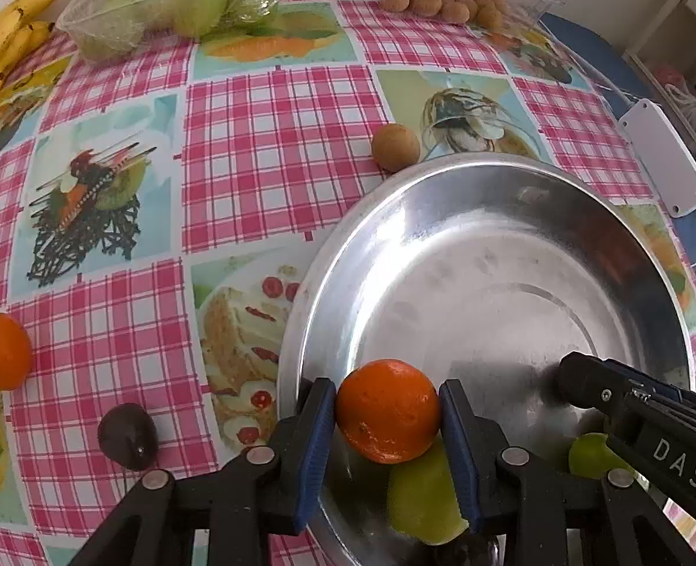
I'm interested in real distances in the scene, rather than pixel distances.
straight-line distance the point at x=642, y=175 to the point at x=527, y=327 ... 23 cm
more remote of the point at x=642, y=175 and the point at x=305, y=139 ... the point at x=642, y=175
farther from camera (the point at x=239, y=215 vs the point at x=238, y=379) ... the point at x=239, y=215
